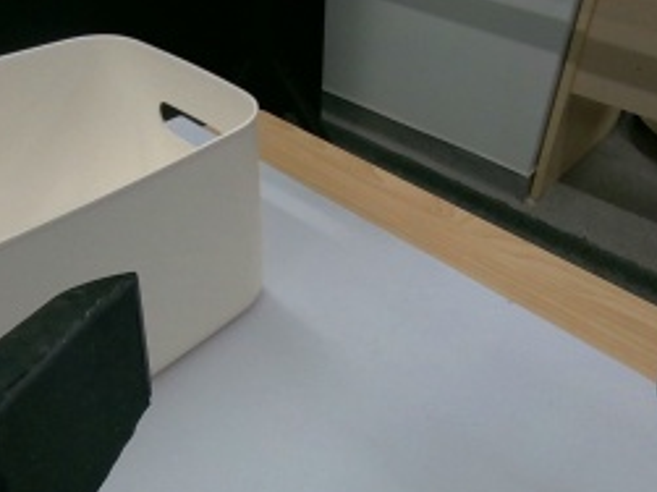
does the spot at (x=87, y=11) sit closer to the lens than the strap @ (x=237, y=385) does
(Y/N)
I'd need a view that shows the strap, and this one doesn't.
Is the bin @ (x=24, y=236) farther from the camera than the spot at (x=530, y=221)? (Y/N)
N
